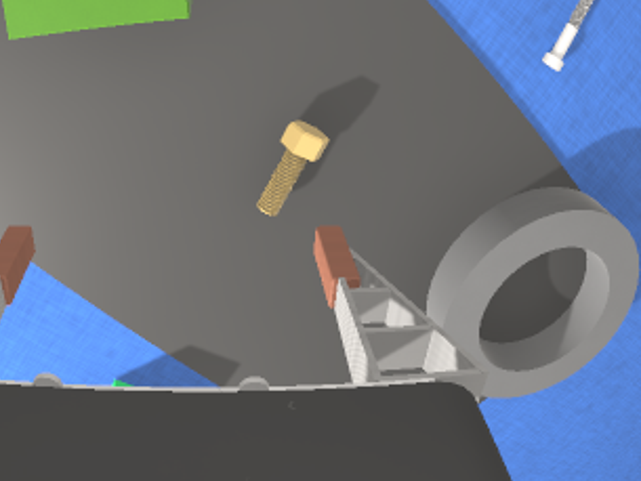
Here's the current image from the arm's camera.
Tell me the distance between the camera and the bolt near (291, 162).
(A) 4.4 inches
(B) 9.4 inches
B
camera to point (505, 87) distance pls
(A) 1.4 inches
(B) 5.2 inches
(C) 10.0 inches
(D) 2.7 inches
C
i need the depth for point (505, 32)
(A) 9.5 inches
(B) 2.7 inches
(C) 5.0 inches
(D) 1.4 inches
A
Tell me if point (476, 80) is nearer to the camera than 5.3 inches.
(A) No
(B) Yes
A
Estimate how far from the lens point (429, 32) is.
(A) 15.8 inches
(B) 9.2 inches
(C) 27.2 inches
B
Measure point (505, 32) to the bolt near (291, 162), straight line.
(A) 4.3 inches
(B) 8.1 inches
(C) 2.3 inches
A
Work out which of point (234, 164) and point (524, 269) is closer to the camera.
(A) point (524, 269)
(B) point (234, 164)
B
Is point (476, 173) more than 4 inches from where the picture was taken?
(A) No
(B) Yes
B
